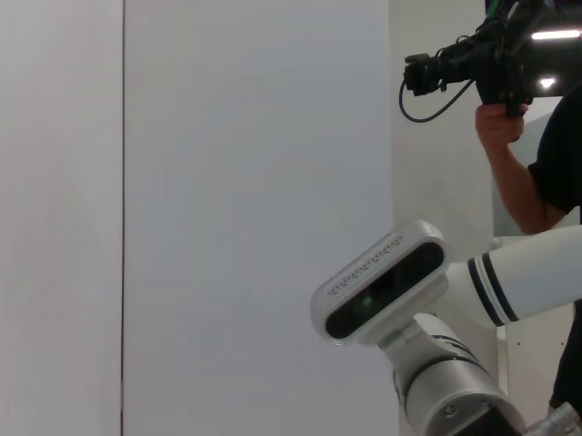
Between point (280, 101) and point (479, 165), the one that lies farther from the camera is point (479, 165).
Between point (412, 210) and point (105, 105), the one that lies farther from the camera is point (412, 210).
Between point (490, 333) and point (275, 381), the one that lies farther from the camera is point (490, 333).
The segment joining point (490, 333) and point (212, 32) has a length of 58.5 inches.
The image puts point (212, 32) at a depth of 30.1 inches.
